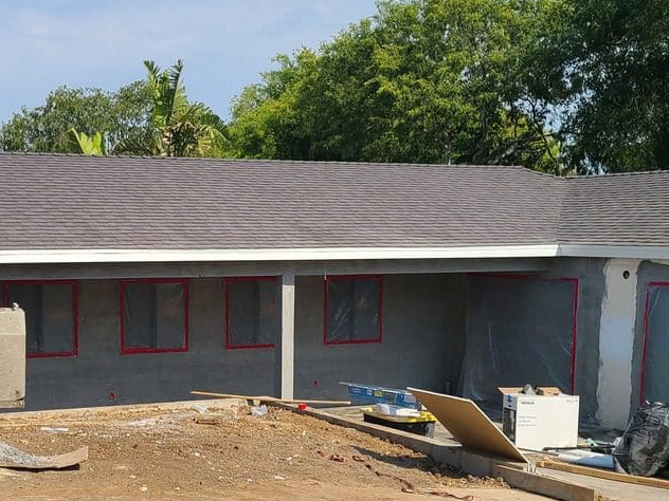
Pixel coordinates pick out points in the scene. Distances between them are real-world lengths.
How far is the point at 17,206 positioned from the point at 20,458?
6.52 m

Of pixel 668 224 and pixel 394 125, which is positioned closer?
pixel 668 224

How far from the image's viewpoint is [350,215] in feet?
69.1

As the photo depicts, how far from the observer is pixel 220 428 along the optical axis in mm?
15887

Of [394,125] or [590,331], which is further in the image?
[394,125]

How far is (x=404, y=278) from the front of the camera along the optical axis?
76.5 feet

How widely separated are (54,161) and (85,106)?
4725 centimetres

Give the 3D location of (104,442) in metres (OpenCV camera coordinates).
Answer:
(-2.95, 2.46, 14.23)

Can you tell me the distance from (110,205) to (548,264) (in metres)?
8.08

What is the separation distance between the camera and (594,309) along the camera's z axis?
2030 centimetres

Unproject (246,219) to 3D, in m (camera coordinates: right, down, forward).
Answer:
(-1.54, -0.53, 19.64)

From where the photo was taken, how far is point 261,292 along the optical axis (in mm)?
21669

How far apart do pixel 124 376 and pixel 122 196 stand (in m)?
3.26

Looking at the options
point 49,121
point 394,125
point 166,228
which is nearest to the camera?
point 166,228

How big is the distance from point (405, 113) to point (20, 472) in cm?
3218

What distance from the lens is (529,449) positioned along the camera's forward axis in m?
16.1

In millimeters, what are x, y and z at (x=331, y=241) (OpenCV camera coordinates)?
(-65, -139, 19531)

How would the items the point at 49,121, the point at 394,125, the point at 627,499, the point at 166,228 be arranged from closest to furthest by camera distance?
1. the point at 627,499
2. the point at 166,228
3. the point at 394,125
4. the point at 49,121

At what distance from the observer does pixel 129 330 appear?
66.3 ft

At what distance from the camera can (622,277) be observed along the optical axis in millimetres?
19727

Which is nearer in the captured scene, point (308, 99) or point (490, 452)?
point (490, 452)

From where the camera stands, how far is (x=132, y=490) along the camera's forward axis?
11835 millimetres

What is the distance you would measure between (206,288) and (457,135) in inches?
977
